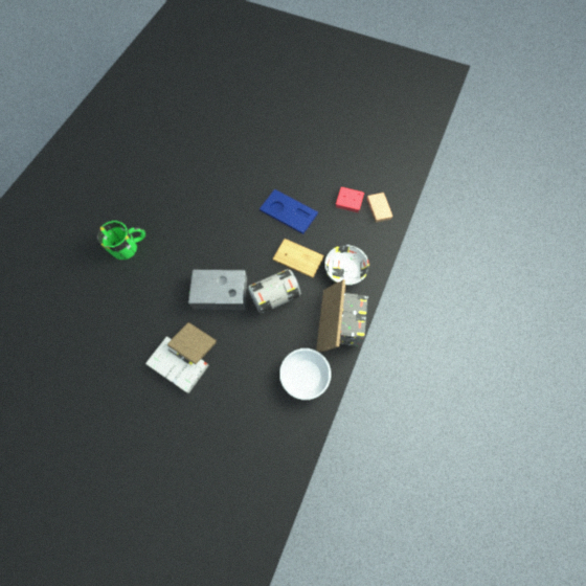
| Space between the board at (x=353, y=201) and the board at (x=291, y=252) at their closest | 6.2 inches |
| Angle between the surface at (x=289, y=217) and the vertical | 89 degrees |
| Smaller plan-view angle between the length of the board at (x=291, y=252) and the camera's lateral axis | 26 degrees |
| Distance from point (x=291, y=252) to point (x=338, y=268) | 5.1 inches |
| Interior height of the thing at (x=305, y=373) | 1.2 inches |
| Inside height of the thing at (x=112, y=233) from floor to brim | 2.7 inches |
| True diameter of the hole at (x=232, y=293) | 0.8 inches |
